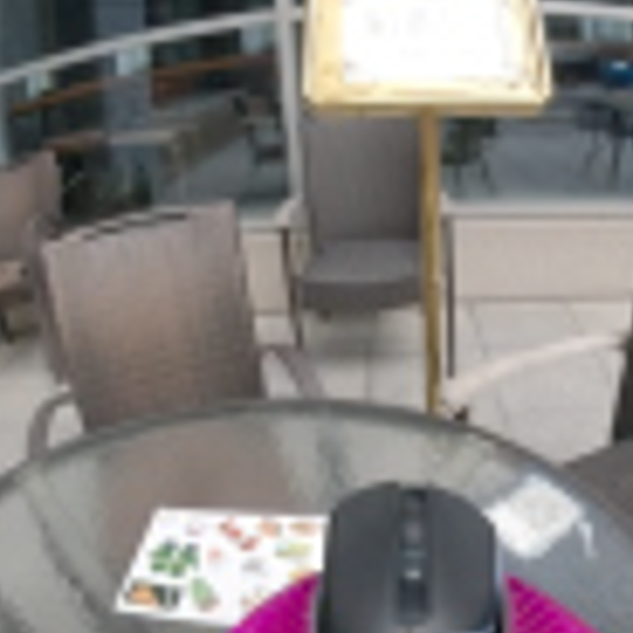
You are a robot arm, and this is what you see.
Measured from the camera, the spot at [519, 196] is 2.99 metres away.
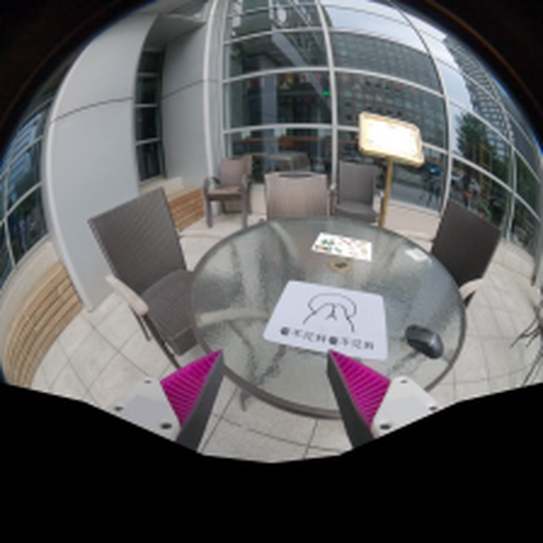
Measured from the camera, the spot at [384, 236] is 0.84 metres away.
